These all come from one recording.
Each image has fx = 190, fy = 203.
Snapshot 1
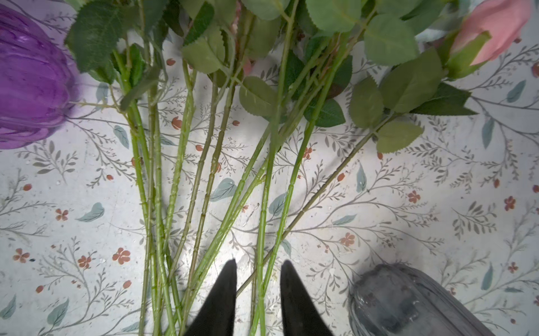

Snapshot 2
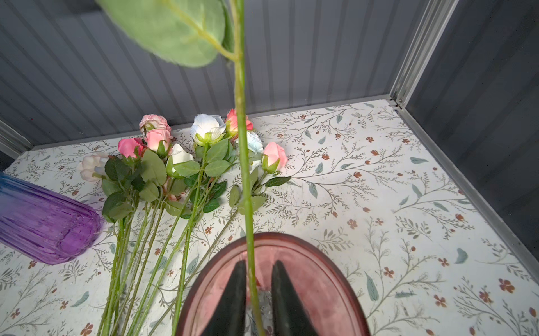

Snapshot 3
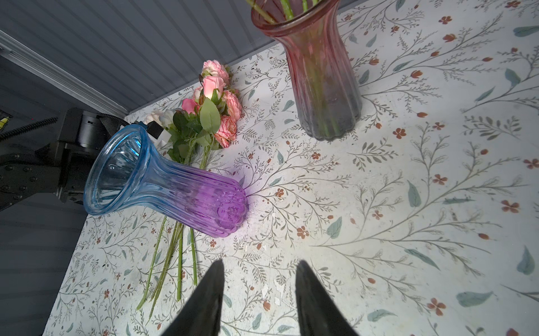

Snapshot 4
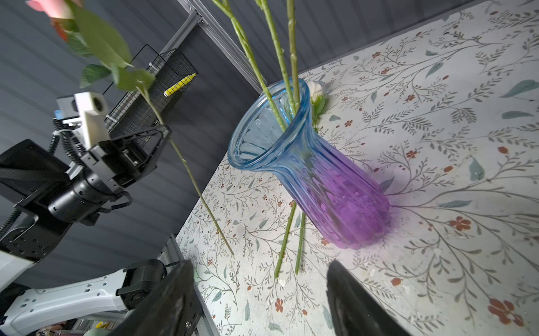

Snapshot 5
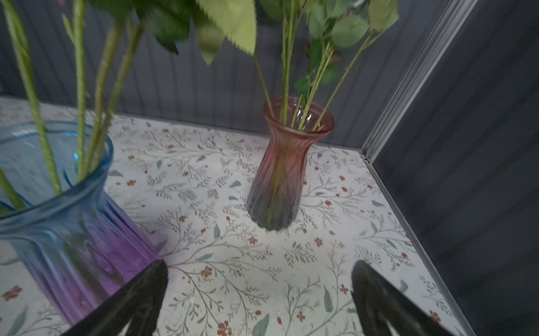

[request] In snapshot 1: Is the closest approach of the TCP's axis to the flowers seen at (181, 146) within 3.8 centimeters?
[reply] no
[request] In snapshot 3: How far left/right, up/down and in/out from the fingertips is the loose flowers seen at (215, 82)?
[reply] Move the gripper 9.2 centimeters left, 5.0 centimeters up and 38.1 centimeters forward.
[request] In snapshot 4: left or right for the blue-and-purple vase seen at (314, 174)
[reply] My answer: right.
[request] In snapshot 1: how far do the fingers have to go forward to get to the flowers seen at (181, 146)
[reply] The flowers seen at (181, 146): 9.8 centimeters.
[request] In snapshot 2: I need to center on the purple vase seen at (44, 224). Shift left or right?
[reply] The purple vase seen at (44, 224)? left.
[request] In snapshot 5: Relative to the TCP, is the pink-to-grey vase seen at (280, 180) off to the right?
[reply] yes
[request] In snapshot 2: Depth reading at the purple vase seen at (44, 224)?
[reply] About 30.3 centimeters from the camera.
